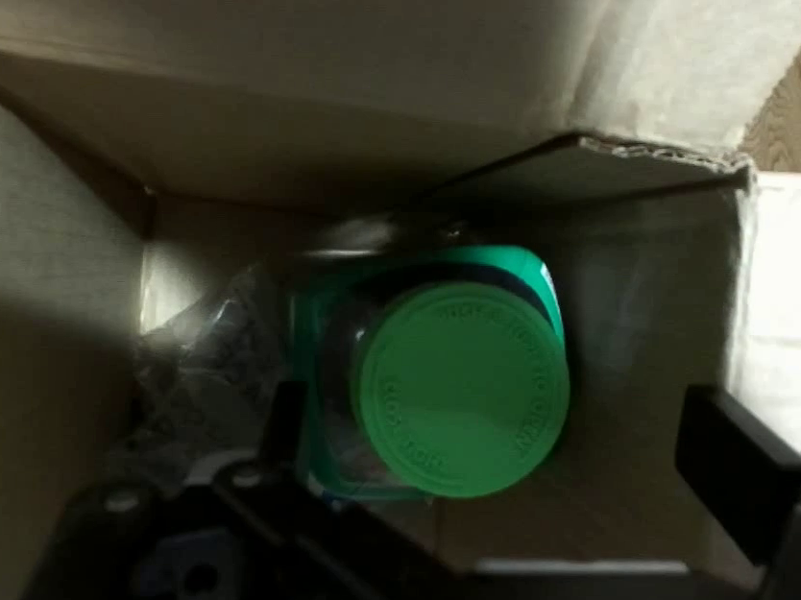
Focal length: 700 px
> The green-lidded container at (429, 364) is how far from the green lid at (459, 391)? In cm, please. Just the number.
1.1
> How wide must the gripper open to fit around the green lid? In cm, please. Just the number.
5.8
